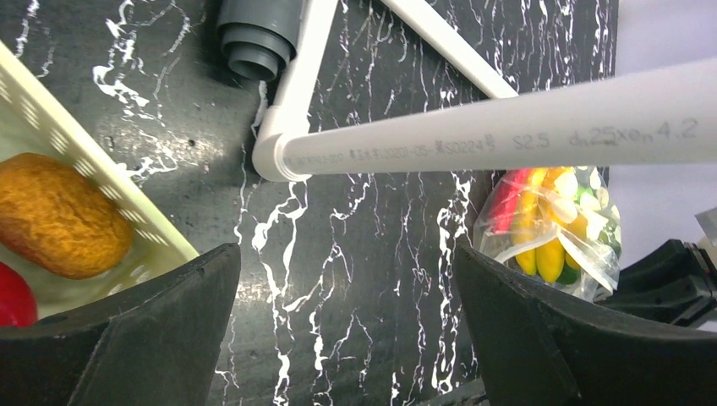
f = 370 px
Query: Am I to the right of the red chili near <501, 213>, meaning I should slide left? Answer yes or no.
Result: No.
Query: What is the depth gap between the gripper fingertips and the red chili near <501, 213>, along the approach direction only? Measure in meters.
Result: 0.19 meters.
